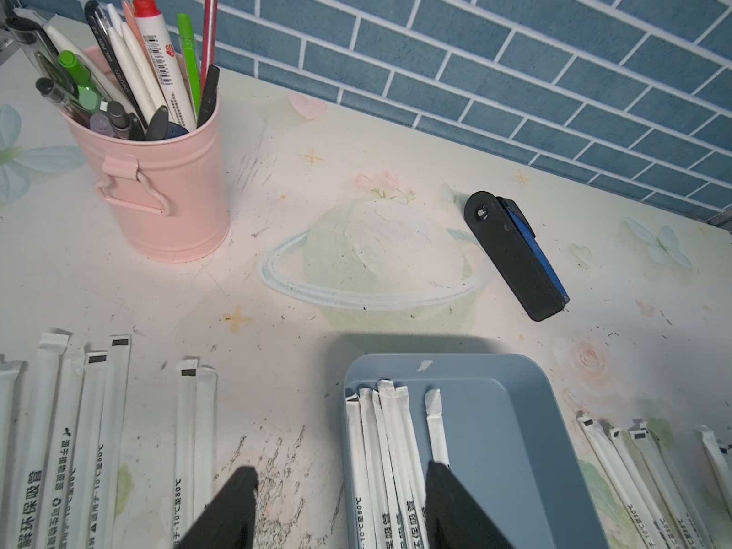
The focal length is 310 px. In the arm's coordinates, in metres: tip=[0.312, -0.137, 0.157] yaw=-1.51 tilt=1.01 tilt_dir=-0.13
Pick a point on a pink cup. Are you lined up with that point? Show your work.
Pink cup: at (158, 180)
Spot straight below the gripper: (280, 474)
Error right in the image ≈ -0.104 m
Error up in the image ≈ 0.157 m
Image right, in the arm's axes = (cos(yaw), sin(yaw)) = (cos(-1.51), sin(-1.51)) = (0.061, -0.998)
Image up, in the arm's axes = (-sin(yaw), cos(yaw)) = (0.998, 0.061)
Move = error right × image right + error up × image up = -0.104 × (0.061, -0.998) + 0.157 × (0.998, 0.061) = (0.150, 0.113) m
Goal = tip + move = (0.312, -0.137) + (0.150, 0.113) = (0.462, -0.024) m
Length of the move = √(0.150² + 0.113²) = 0.188 m
Lined up (within 0.02 m)? 0.188 ≥ 0.02, so no
